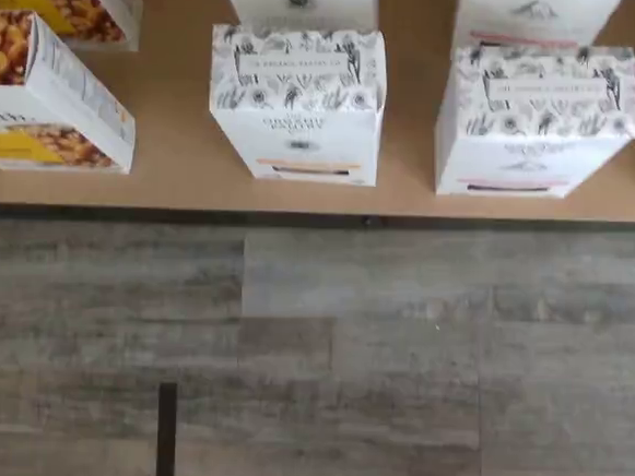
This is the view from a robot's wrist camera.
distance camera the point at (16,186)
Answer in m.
about 0.665 metres
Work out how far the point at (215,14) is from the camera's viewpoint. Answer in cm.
about 68.5 centimetres
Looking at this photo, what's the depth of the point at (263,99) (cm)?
about 46.5 centimetres
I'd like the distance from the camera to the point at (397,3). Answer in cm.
about 67.4 centimetres
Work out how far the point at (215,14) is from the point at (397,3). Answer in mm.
about 185 millimetres
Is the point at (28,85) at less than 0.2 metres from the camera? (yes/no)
no
